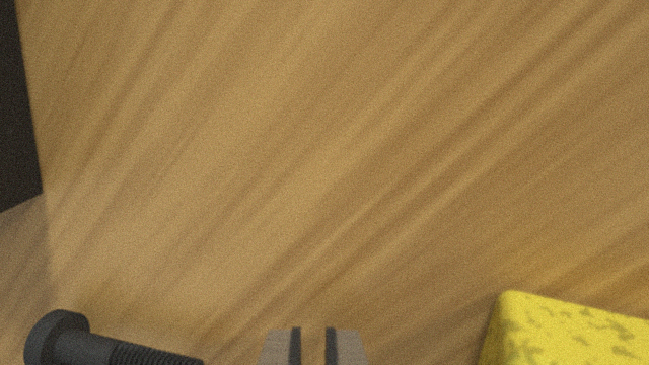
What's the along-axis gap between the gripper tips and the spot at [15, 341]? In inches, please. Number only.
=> 1.7
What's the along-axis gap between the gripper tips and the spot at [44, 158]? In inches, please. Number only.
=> 1.1
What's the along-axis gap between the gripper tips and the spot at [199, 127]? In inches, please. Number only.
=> 0.5
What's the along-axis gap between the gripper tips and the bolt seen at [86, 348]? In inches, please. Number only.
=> 0.7
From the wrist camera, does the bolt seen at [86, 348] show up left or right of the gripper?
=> left
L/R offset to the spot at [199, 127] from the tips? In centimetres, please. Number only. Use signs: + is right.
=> -2.7
